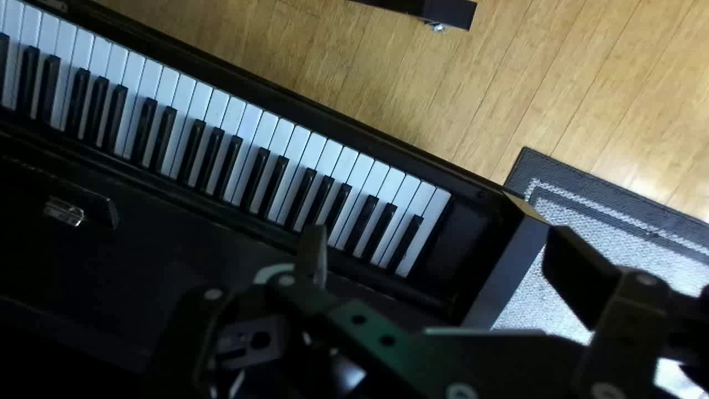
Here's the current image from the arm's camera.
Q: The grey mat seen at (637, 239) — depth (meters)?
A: It's 1.323 m away.
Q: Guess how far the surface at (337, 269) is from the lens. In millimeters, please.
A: Estimated at 574 mm.
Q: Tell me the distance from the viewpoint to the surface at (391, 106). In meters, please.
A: I'd say 1.249 m.
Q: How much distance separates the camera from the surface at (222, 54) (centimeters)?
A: Around 122.9 cm.
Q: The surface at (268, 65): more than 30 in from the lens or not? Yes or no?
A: Yes
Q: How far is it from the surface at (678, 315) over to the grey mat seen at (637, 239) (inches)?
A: Estimated: 57.9 in.
